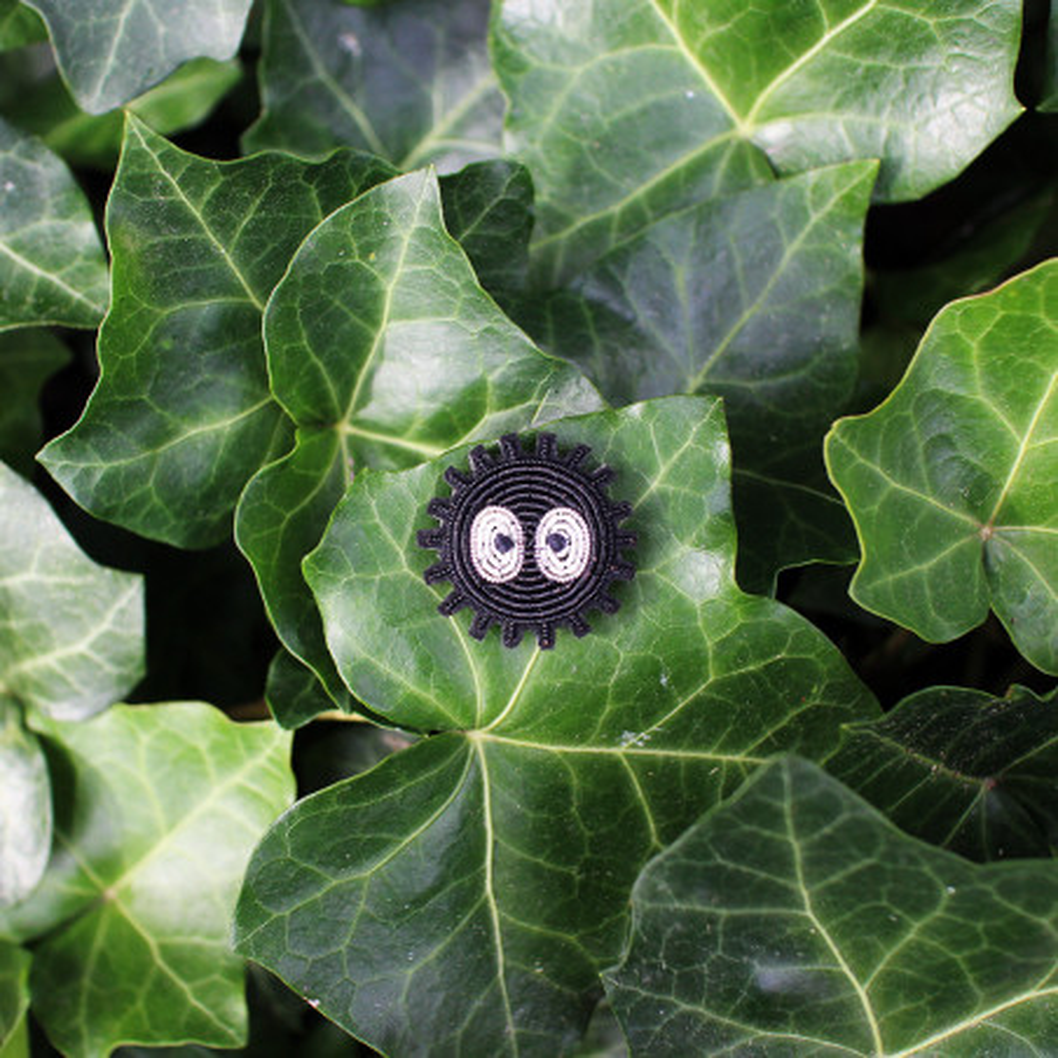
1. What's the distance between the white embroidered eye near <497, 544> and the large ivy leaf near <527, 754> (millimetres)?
36 millimetres
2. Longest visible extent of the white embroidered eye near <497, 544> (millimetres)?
12 millimetres
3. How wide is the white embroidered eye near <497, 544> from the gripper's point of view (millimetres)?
8 millimetres
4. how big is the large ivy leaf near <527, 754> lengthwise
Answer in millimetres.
115 millimetres
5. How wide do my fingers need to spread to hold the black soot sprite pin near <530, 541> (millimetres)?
35 millimetres
